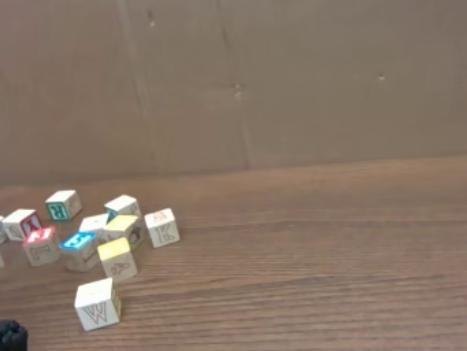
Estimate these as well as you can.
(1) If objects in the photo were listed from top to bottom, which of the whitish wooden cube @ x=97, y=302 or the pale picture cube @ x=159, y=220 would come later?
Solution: the whitish wooden cube
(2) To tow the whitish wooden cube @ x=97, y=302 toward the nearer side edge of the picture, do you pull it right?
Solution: no
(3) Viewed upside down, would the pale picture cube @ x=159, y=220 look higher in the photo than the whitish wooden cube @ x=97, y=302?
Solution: no
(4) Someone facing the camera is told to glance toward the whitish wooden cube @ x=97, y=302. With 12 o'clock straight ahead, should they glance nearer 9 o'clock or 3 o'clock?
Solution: 3 o'clock
